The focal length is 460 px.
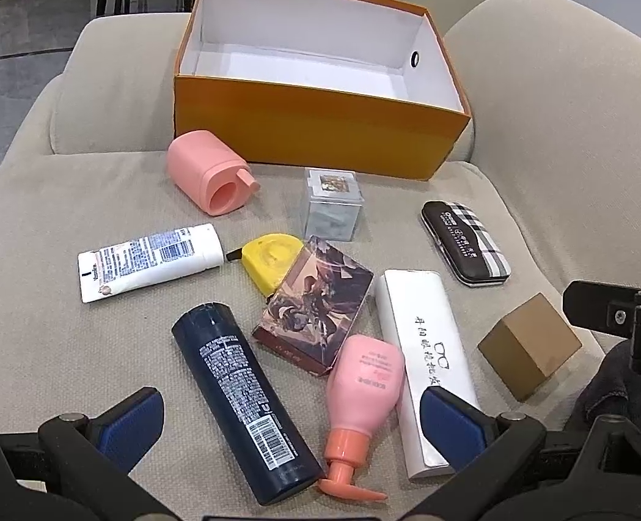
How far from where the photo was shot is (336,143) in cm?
47.1

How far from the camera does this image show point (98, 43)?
55.4cm

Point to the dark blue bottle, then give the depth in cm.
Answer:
[245,388], 26.5 cm

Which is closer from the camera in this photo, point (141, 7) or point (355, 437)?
point (355, 437)

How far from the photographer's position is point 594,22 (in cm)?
49.8

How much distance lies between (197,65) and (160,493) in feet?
1.63

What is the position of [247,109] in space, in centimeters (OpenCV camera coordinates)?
(-6.7, -14.3, 41.9)

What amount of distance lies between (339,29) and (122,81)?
0.957 ft

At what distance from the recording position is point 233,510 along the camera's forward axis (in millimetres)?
240

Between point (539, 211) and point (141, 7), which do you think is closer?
point (539, 211)

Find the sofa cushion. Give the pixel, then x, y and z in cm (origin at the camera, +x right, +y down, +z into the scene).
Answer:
(2, 255), at (-27.9, -0.7, 33.7)

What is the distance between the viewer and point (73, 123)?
0.51 m

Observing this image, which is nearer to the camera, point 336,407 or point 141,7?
point 336,407

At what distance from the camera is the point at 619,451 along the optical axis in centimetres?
7.8

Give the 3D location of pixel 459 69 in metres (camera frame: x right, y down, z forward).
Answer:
(0.238, -0.325, 0.714)

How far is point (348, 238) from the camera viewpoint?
1.360 ft

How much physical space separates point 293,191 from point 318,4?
27.0 centimetres

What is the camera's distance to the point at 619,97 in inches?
17.39

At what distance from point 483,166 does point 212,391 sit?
0.53 meters
